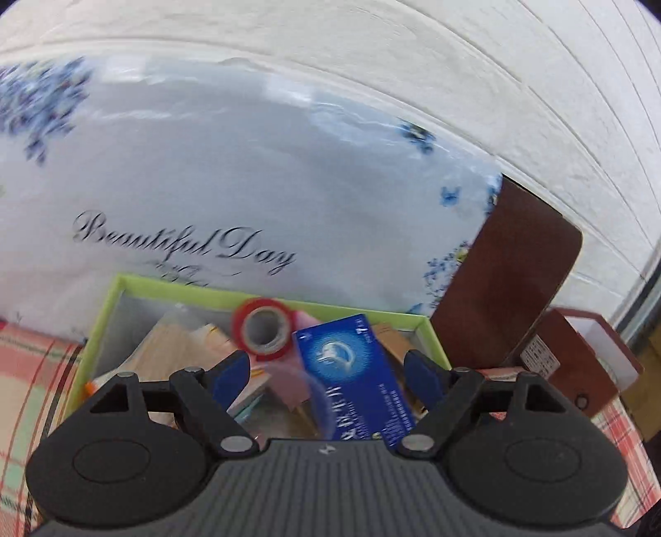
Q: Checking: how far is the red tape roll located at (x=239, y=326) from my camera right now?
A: Its depth is about 0.213 m.
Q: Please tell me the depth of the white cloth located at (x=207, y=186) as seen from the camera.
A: It's 0.180 m away.
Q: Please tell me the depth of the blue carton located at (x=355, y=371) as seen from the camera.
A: The depth is 0.196 m.
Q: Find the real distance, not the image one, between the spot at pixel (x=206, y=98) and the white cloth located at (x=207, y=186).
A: Best guess: 0.057 m.
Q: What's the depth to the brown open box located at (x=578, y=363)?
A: Somewhere near 0.324 m.
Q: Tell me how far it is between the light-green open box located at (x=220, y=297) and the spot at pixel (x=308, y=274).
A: It comes to 0.071 m.
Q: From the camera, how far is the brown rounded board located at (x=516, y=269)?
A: Close to 0.291 m.
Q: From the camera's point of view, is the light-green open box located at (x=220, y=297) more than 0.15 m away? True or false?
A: True
